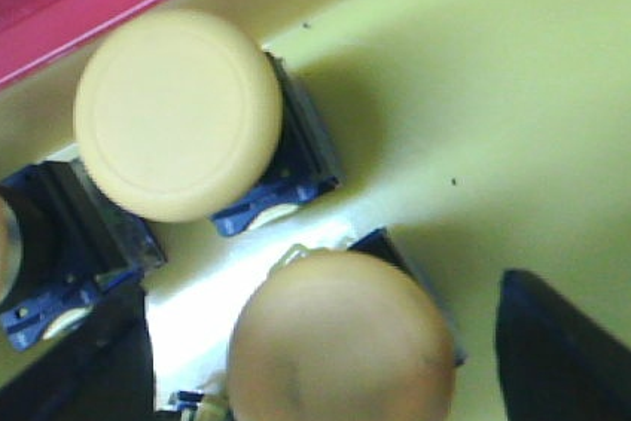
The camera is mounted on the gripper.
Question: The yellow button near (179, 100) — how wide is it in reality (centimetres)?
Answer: Best guess: 3.8 centimetres.

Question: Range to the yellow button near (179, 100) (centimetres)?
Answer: 13.1 centimetres.

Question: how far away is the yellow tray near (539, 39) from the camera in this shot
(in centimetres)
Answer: Somewhere near 19.7 centimetres.

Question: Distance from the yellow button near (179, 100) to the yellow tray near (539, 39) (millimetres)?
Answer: Approximately 109 millimetres.

